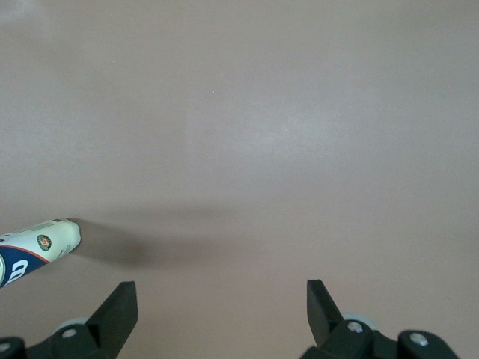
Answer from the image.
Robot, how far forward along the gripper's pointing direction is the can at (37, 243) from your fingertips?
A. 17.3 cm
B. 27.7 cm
B
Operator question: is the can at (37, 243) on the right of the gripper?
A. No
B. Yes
A
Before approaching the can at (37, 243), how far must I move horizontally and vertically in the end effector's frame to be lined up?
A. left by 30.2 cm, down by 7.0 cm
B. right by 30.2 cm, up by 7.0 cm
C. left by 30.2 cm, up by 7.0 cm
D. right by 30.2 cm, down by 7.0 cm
A
